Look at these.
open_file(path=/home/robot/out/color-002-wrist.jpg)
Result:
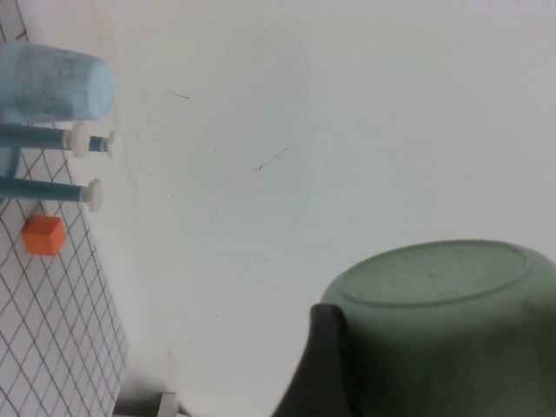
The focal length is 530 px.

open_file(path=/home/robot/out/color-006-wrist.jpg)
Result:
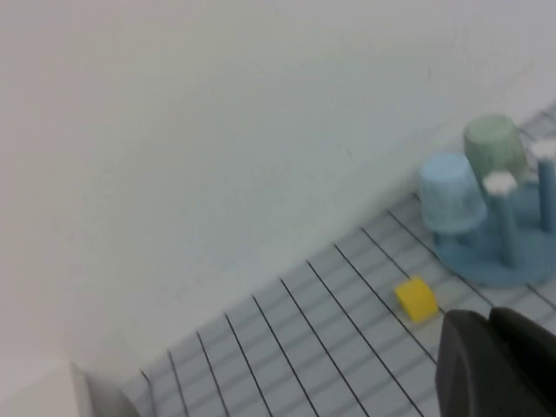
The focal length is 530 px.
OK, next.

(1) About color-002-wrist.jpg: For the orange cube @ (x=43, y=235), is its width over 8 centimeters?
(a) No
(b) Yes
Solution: a
